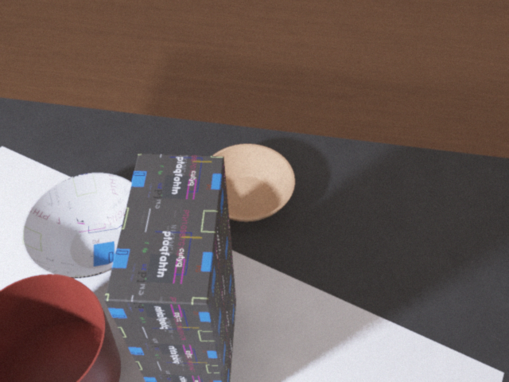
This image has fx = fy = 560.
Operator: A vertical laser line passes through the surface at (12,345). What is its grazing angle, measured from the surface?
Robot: 4°
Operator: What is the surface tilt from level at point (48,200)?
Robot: 59°
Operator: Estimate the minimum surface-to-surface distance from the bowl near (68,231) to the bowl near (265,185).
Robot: 6.6 centimeters
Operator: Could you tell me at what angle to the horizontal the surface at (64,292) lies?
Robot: 87°
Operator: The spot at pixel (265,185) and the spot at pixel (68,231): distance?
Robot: 24.5 centimeters
